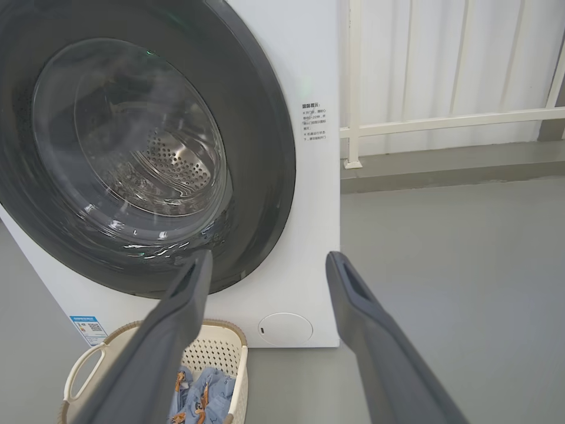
(1) How far from the camera would you say the spot at <95, 292> is? Use a full sentence.
Solution: The distance between the lens and the spot at <95, 292> is 53.9 centimeters.
(2) Depth to the spot at <180, 158>, please. Use a full sentence.
Solution: Along the camera's viewing axis, the spot at <180, 158> is 45.7 centimeters out.
(3) Can you tell me whether the spot at <209, 119> or the spot at <485, 359> is closer to the camera? Use a full sentence.
Solution: Of the spot at <209, 119> and the spot at <485, 359>, the camera is closer to the spot at <209, 119>.
(4) Looking at this photo, would you say the spot at <346, 105> is nearer to the camera than the spot at <524, 375>? Write 1 for yes and 0 for no.
Solution: 0
(5) Estimate the distance between the camera and the spot at <298, 129>. Use a full sentence.
Solution: Judging by eye, the spot at <298, 129> is 37.7 centimeters from the camera.
